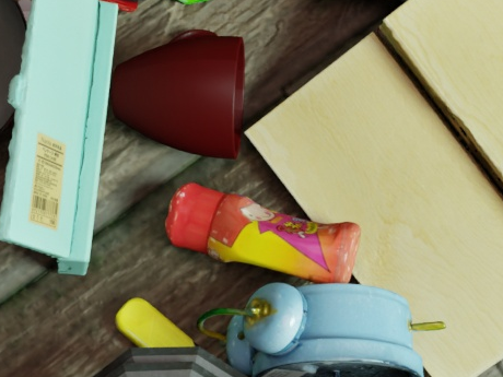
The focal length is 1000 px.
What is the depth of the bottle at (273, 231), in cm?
70.8
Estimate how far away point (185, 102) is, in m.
0.680
